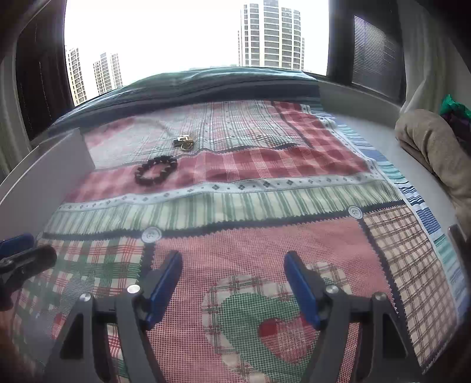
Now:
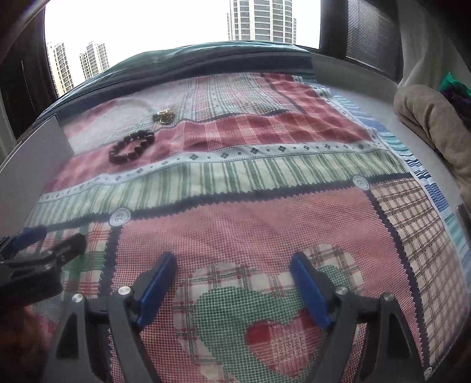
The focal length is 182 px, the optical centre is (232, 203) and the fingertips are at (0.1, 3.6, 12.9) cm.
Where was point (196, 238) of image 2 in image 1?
[221, 255]
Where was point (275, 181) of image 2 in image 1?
[283, 211]
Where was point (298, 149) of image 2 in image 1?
[303, 183]
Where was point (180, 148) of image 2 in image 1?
[203, 178]
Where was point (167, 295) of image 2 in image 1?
[196, 300]
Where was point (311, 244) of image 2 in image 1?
[311, 262]
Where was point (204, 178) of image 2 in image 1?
[225, 207]
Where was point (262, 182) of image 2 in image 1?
[273, 212]
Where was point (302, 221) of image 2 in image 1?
[304, 244]
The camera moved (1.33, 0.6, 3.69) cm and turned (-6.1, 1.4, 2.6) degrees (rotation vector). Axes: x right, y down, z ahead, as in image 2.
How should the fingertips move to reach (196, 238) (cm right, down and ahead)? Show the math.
In image 1: (221, 255)
Lens distortion: small
Corrected for the turn = (221, 255) rotated by (6.1, -1.4, -2.6) degrees = (219, 235)
Parallax in x = 219 - 196 = 23 px
Pixels from centre = 219 - 232 = -13 px
Depth = (focal length * move right - pixels from centre * move ahead) / parallax = (182 * 1.33 - (-13) * 3.69) / 23 = (242.06 - (-47.97)) / 23 = 290.03 / 23 = 12.6 cm
Right of the camera = (x - centre x) * depth / focal length = (196 - 232) * 12.6 / 182 = -2.5 cm
Down from the camera = (y - centre y) * depth / focal length = (238 - 203) * 12.6 / 182 = 2.4 cm
Offset = (right, down, depth) - fingertips = (-2.5, 2.4, 12.6) - (0.1, 3.6, 12.9) = (-2.6, -1.2, -0.3) cm
Would the fingertips close on that exact spot? maybe
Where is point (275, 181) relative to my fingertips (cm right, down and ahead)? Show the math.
In image 1: (283, 211)
Lens distortion: small
Corrected for the turn = (283, 211) rotated by (6.1, -1.4, -2.6) degrees = (278, 189)
Parallax in y = 189 - 181 = 8 px, too small to triangulate
Depth ~ 16.3 cm
Right of the camera ~ 4.0 cm
Down from the camera ~ -2.0 cm
Offset = (right, down, depth) - fingertips = (4.0, -2.0, 16.3) - (0.1, 3.6, 12.9) = (3.9, -5.6, 3.4) cm
Would the fingertips close on that exact spot? no
